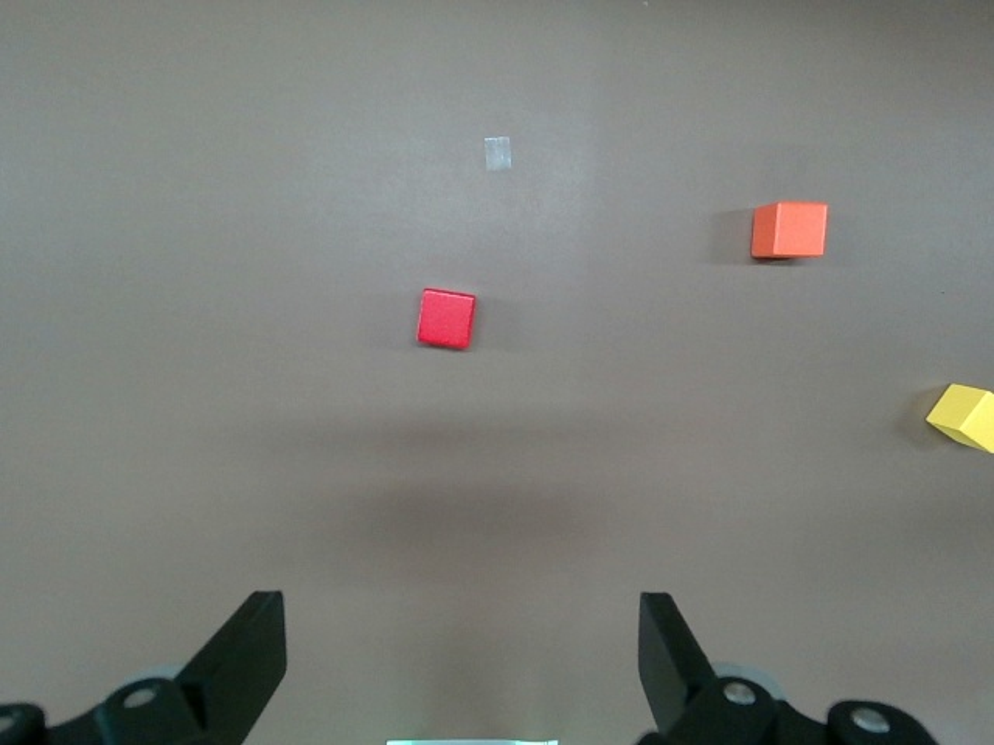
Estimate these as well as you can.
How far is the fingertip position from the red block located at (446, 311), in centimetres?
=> 41.1 cm
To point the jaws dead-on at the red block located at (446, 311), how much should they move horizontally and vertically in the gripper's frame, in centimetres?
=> left: 4.1 cm, then up: 9.0 cm
